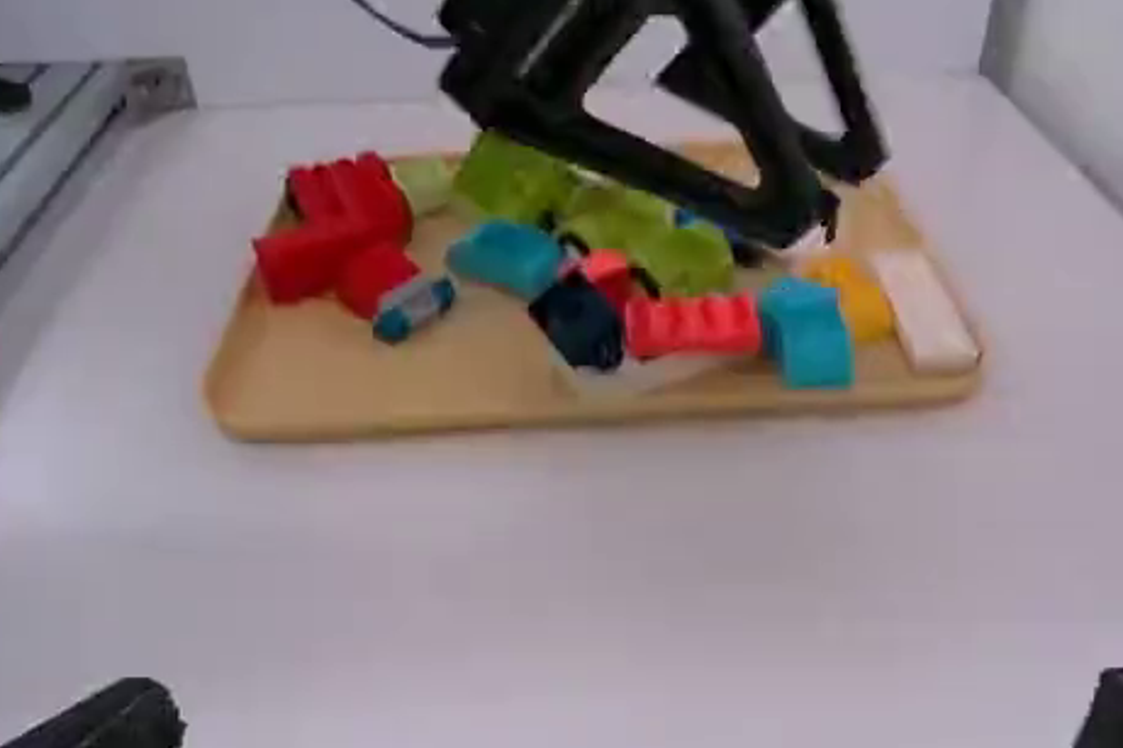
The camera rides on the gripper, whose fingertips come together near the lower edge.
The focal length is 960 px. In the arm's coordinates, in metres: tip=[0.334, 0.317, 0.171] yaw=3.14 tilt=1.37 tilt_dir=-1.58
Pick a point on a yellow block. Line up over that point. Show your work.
Yellow block: at (851, 296)
Spot straight below the gripper: below the picture
Error right in the picture ≈ 0.111 m
Error up in the picture ≈ 0.361 m
Picture right, in the arm's axes = (cos(yaw), sin(yaw)) = (cos(3.14), sin(3.14)) = (-1.000, 0.002)
Picture up, in the arm's axes = (-sin(yaw), cos(yaw)) = (-0.002, -1.000)
Move = error right * picture right + error up * picture up = 0.111 * (-1.000, 0.002) + 0.361 * (-0.002, -1.000) = (-0.112, -0.361) m
Goal = tip + move = (0.334, 0.317) + (-0.112, -0.361) = (0.222, -0.044) m
Distance to move = sqrt((-0.112)^2 + (-0.361)^2) = 0.378 m
Lined up before moving (within 0.02 m)? 0.378 >= 0.02, so no
